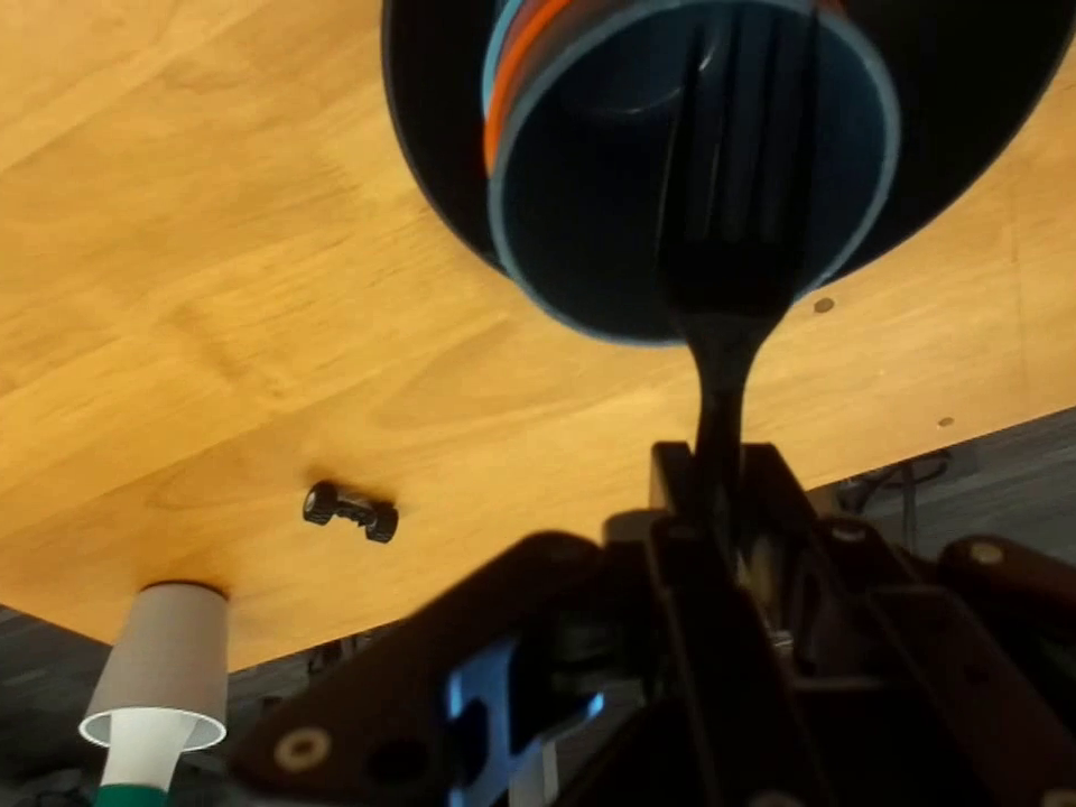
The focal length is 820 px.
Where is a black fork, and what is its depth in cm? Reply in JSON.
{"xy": [726, 259], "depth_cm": 15.8}
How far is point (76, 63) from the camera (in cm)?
25.3
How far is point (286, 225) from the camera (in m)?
0.31
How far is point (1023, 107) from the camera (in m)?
0.22
